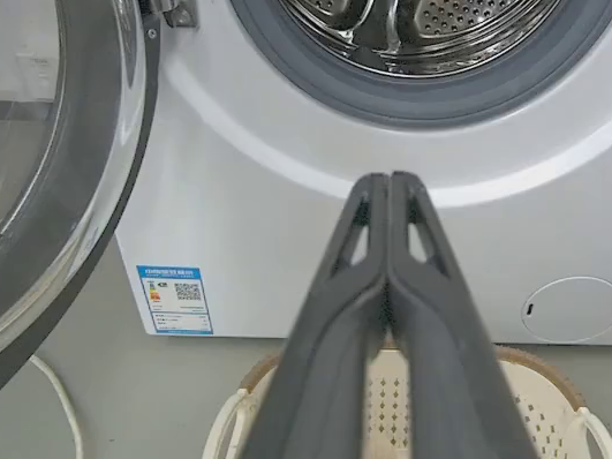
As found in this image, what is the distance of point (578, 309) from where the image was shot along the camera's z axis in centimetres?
61.1

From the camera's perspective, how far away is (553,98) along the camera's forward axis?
47.0cm

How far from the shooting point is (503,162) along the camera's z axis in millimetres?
516

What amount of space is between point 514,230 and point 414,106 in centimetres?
16.6

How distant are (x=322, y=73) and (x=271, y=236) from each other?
0.183 m

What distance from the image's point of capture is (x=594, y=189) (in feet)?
1.652

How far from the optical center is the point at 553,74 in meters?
0.456

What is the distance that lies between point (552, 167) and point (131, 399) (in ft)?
1.714

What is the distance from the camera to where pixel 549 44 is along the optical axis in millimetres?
447

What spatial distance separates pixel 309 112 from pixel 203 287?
24.5 cm

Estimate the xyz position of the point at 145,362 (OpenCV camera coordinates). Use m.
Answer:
(-0.186, 0.155, 0.727)

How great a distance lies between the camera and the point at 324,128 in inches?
20.69

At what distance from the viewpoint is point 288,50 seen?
1.587ft

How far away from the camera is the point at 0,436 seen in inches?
26.60

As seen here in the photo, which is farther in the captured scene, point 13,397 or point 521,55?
point 13,397

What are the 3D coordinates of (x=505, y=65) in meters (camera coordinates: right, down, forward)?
(0.177, -0.146, 0.474)

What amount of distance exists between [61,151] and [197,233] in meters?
0.244

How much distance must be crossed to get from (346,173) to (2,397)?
47.2cm

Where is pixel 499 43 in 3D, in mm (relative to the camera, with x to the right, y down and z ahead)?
(175, -170, 483)
